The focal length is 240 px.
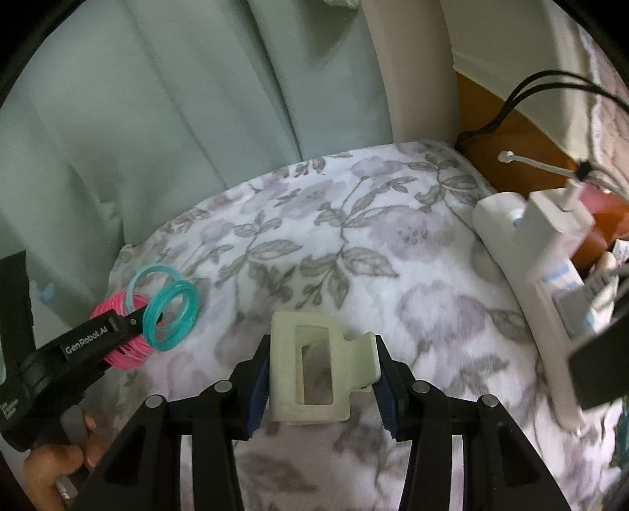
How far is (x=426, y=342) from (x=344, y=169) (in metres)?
0.223

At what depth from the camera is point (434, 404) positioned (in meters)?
0.064

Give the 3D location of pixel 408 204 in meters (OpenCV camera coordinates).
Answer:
(0.083, -0.068, 0.207)

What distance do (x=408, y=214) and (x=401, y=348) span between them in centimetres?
12.0

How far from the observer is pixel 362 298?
0.555 ft

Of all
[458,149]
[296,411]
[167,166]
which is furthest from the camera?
[167,166]

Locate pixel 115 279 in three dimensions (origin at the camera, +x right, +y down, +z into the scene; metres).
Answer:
(-0.397, 0.004, 0.348)

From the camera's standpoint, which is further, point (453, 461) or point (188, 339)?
point (188, 339)

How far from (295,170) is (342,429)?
0.291 meters

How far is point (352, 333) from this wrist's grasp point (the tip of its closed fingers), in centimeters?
3.5

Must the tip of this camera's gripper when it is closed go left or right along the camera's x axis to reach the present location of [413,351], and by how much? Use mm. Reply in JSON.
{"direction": "right", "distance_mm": 57}

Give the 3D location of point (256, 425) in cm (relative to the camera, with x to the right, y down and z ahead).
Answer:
(-2.1, 5.1, 6.9)

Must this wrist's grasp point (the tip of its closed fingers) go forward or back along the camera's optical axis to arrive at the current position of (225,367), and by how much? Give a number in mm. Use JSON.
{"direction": "forward", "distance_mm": 43}

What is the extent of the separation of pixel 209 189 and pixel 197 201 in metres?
0.032

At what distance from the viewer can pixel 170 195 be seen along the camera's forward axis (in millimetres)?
311

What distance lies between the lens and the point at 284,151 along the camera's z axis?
0.277 meters

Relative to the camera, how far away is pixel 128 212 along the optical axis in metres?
0.325

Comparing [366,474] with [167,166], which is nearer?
[366,474]

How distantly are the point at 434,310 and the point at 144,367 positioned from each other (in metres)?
0.286

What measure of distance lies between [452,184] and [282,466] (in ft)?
0.918

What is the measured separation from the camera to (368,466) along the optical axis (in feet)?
0.341

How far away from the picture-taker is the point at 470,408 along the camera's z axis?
0.205 ft

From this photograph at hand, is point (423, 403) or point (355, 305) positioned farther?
point (355, 305)

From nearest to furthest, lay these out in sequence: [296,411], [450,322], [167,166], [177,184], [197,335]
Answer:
[296,411], [450,322], [197,335], [167,166], [177,184]

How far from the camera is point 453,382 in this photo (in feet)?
0.381

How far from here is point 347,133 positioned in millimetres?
265

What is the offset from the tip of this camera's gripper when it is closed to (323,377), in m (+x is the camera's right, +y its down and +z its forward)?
(0.002, 0.028, 0.016)
